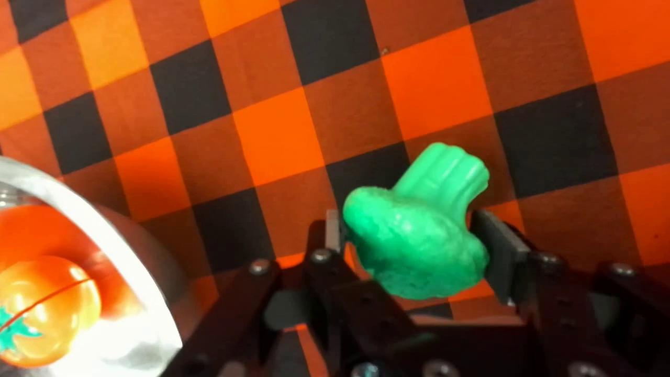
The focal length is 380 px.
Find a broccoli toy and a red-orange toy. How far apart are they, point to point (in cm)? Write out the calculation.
Broccoli toy: at (413, 241), depth ~ 13.1 cm
Red-orange toy: at (52, 309), depth ~ 20.2 cm
Difference in the image plane ~ 18.1 cm
Depth difference = 20.2 - 13.1 = 7.1 cm
Distance = sqrt(difference in the image plane**2 + depth difference**2) = sqrt(18.1**2 + 7.1**2) = 19.4 cm
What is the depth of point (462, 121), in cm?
17.3
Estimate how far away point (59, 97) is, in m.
0.226
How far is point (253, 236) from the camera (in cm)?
20.7
